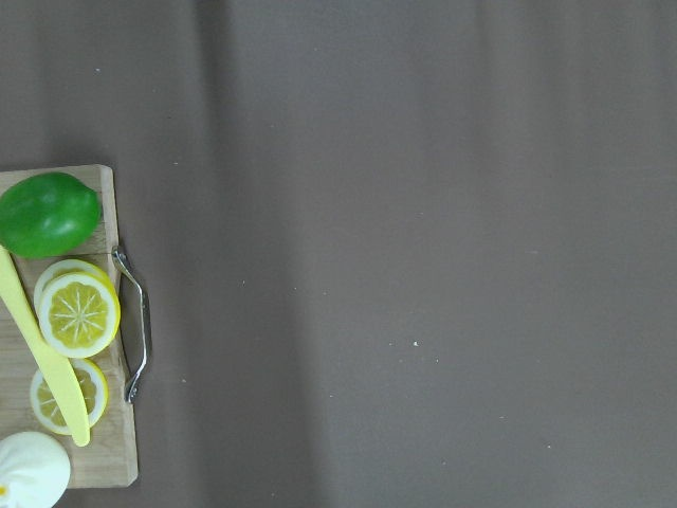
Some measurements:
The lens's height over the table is 362 mm.
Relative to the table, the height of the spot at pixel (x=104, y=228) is 16 mm.
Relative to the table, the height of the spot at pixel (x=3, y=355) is 17 mm.
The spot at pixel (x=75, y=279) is 32 mm above the table.
